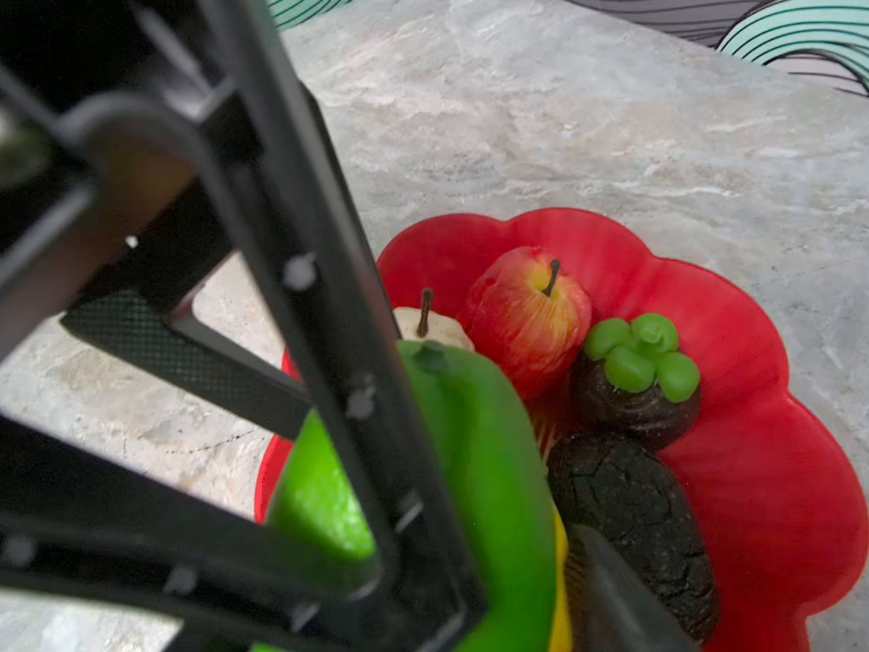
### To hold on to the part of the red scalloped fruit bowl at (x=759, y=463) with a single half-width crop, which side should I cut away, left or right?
left

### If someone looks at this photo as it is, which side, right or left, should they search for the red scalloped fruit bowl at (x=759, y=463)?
right

